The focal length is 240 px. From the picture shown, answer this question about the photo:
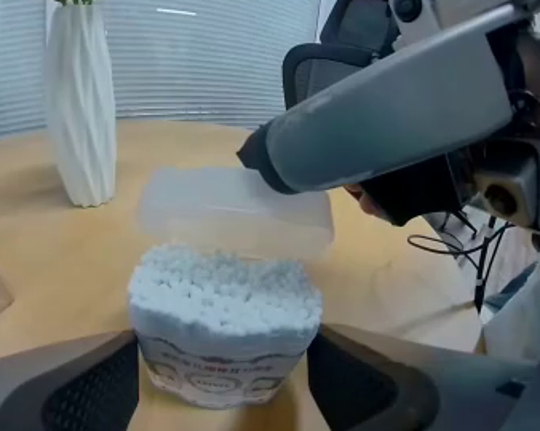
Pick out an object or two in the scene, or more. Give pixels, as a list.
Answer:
- clear plastic lid (237,208)

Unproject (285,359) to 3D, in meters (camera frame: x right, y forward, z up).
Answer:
(0.007, 0.084, -0.054)

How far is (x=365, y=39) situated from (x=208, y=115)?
623 millimetres

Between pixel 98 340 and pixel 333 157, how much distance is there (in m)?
0.093

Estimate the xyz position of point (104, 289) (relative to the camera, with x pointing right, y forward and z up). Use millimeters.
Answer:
(-117, 144, -55)

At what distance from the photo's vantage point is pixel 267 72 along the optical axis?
965 millimetres

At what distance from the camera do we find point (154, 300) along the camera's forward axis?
0.071 metres

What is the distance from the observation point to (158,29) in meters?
0.629

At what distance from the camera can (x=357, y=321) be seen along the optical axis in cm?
17.2

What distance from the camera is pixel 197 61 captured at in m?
0.766

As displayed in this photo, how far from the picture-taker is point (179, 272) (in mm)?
84

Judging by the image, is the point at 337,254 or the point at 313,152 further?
the point at 337,254

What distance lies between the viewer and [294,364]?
0.299ft

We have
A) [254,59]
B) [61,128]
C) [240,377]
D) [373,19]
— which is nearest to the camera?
[240,377]

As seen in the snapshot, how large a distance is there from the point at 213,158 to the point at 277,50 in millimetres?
814

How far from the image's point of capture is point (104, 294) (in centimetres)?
14.0

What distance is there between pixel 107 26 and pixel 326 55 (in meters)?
0.673

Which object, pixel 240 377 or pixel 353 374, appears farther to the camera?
pixel 240 377
